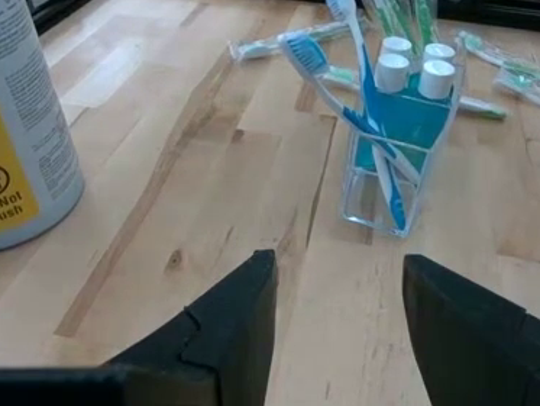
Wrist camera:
the spot at pixel (359, 213) z-depth (centimeters): 35.1
closest between the spot at pixel (139, 351) and the spot at pixel (271, 139): spot at pixel (139, 351)
nearer the camera, the spot at pixel (256, 373) or the spot at pixel (122, 163): spot at pixel (256, 373)
the spot at pixel (391, 341) z-depth (centimeters): 27.5
